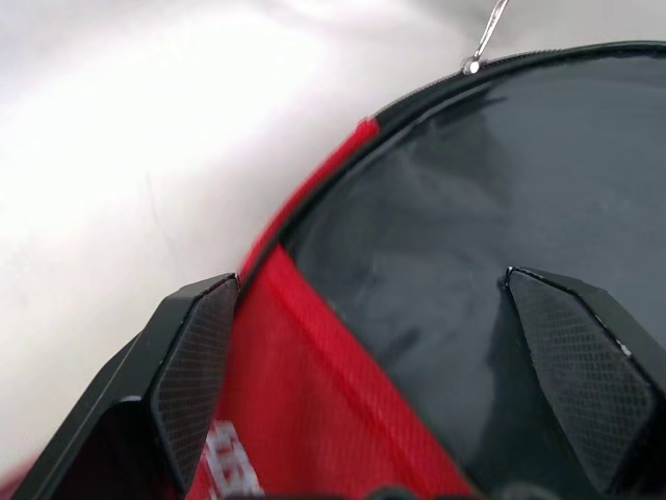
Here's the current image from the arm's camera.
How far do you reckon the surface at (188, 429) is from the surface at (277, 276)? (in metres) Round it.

0.04 metres.

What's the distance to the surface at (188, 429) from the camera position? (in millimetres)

70 millimetres.

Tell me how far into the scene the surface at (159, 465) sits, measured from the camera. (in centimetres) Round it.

6 centimetres.

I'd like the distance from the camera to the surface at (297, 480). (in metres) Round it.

0.09 metres.

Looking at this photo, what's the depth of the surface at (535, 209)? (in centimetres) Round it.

11 centimetres.

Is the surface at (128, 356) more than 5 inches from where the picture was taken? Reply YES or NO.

NO.

